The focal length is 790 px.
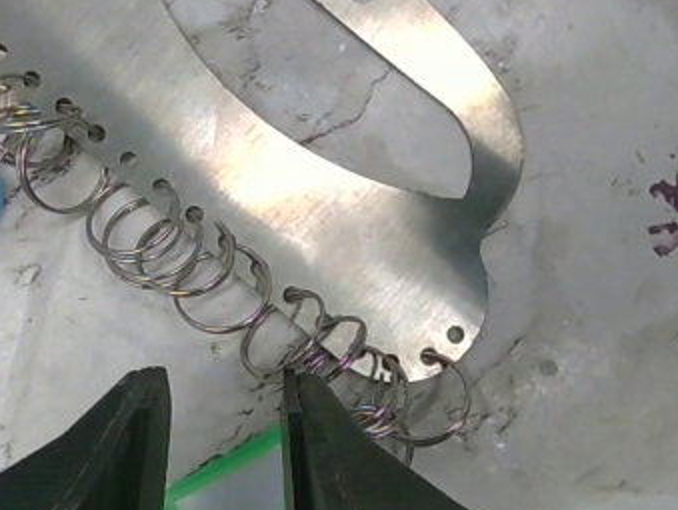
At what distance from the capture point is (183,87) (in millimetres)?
189

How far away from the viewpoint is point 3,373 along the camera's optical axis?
0.584 ft

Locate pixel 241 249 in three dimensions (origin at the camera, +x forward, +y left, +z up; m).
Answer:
(0.187, 0.024, 0.001)

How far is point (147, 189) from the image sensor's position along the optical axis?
0.610ft

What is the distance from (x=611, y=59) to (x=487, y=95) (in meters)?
0.033

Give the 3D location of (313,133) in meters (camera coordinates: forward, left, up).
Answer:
(0.194, 0.007, 0.030)

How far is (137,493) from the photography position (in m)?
0.105

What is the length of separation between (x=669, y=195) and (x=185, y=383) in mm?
129

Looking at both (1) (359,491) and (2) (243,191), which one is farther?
(2) (243,191)

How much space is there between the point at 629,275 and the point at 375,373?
0.068m

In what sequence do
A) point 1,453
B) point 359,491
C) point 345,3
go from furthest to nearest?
point 345,3 → point 1,453 → point 359,491

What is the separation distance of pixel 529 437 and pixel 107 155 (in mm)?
123

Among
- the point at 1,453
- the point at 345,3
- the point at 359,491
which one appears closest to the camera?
the point at 359,491

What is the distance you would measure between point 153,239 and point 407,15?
0.275 ft

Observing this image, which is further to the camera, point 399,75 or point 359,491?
point 399,75

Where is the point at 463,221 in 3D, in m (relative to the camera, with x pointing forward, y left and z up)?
(0.197, -0.030, 0.008)

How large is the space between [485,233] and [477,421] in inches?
1.81

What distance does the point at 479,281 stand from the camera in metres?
0.196

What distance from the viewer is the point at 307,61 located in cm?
19.6

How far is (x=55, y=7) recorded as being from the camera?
0.612 ft

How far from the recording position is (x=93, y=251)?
0.184m

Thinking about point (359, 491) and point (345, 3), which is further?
point (345, 3)

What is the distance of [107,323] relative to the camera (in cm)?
18.3
